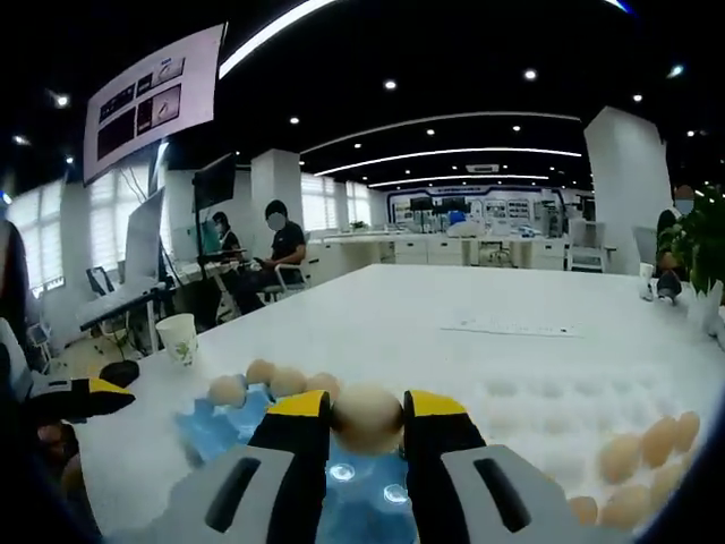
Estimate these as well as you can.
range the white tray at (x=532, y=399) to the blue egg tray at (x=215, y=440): 1 foot
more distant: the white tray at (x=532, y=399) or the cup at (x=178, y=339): The cup
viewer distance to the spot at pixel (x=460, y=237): 8 feet
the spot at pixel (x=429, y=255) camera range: 9 feet
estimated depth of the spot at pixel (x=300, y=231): 7 feet
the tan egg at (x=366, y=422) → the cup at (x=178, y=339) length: 1 foot
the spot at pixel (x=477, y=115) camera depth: 9 feet
